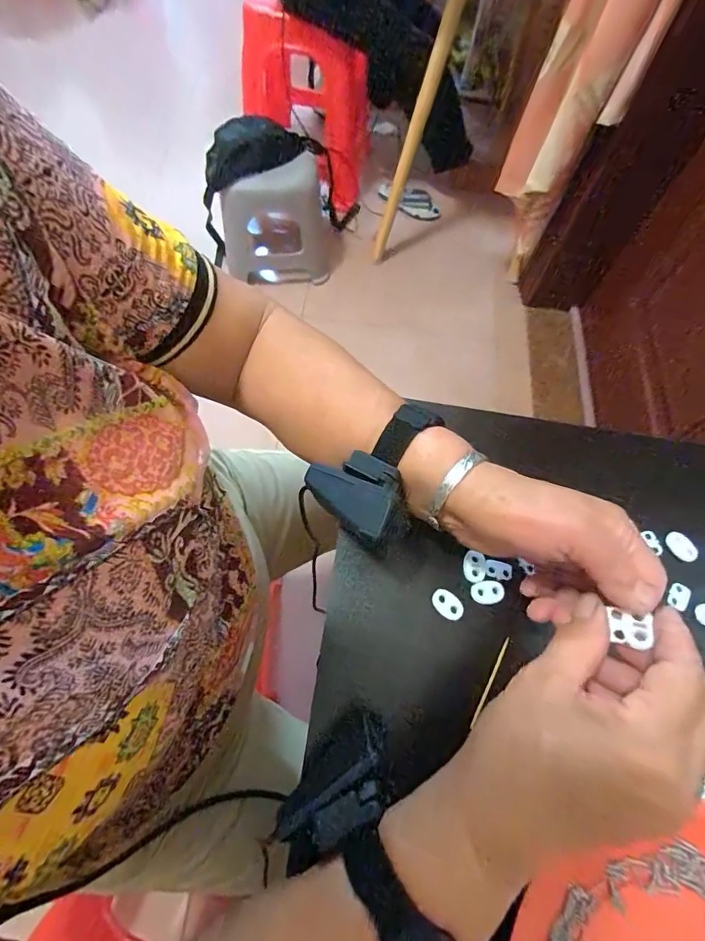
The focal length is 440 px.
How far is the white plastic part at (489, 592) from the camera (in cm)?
30.4
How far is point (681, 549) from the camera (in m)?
0.316
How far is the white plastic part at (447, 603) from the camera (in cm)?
29.8
